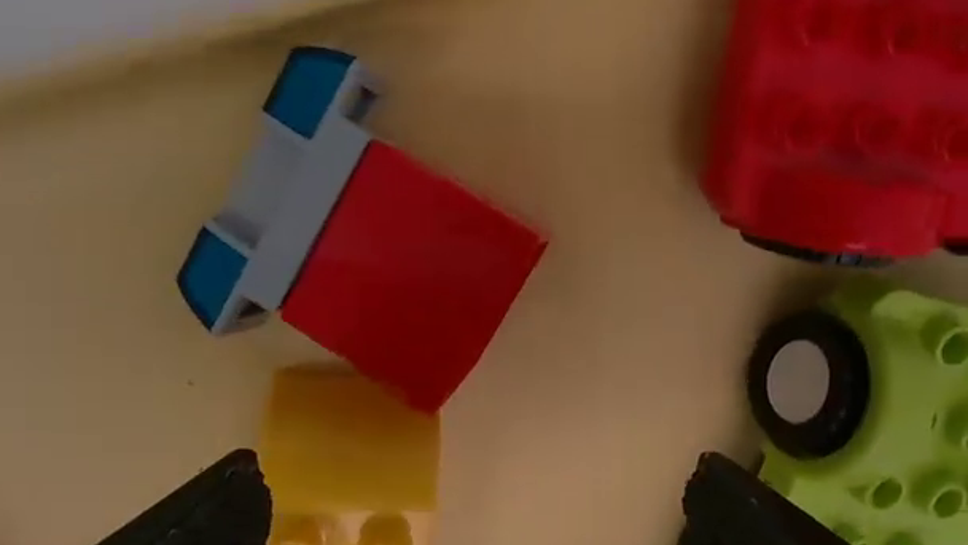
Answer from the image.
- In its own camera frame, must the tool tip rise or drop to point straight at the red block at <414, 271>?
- Up.
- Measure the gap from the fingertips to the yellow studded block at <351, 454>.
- 2.9 centimetres.
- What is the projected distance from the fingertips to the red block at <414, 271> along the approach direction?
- 1.6 centimetres.
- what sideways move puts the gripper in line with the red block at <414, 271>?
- Left 0.9 centimetres.
